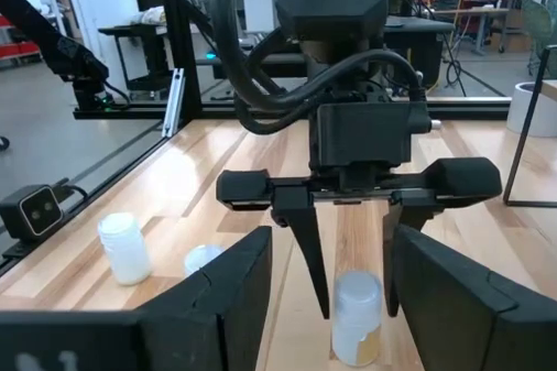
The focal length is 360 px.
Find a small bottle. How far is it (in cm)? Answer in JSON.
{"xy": [357, 286], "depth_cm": 23.2}
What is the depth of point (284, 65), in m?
1.286
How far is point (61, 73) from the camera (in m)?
0.853
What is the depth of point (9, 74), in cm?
471.1
